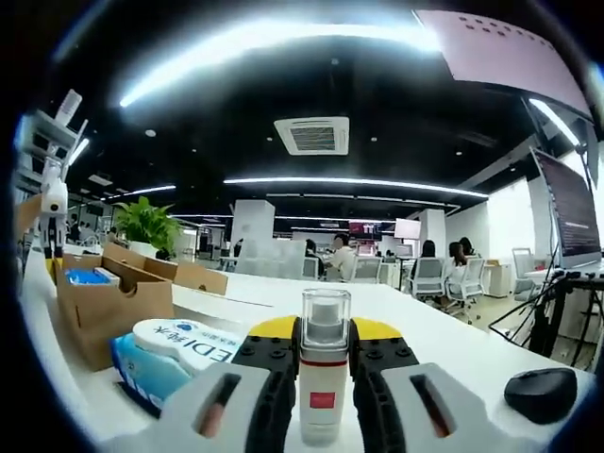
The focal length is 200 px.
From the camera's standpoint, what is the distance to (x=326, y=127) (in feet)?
7.712

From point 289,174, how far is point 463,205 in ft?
15.885

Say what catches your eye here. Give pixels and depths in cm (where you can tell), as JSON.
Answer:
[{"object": "table", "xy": [434, 340], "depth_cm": 26.6}, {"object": "box", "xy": [105, 293]}, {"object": "small white bottle", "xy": [324, 396], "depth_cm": 8.6}, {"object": "black mouse", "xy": [540, 389]}]

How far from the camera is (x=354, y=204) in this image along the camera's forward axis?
5018mm

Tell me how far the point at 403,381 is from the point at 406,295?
740 millimetres

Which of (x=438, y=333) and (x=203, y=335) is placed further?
(x=438, y=333)

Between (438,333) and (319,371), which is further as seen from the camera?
(438,333)

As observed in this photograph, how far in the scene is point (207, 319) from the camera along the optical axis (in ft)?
1.050

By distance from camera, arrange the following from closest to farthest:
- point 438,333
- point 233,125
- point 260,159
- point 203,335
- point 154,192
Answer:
point 203,335 → point 438,333 → point 233,125 → point 260,159 → point 154,192

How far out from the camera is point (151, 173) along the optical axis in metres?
3.464

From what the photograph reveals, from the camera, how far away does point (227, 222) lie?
16.272 feet

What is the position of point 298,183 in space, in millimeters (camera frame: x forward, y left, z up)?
(4444, 418, 1064)

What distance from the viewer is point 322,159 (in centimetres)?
341.9

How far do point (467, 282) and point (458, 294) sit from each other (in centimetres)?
21.6

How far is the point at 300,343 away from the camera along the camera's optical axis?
9.4 centimetres

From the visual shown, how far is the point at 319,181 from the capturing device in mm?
4293

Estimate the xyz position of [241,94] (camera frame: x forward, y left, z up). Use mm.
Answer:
(1892, 931, 1660)

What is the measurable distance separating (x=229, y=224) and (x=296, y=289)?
4.745 metres
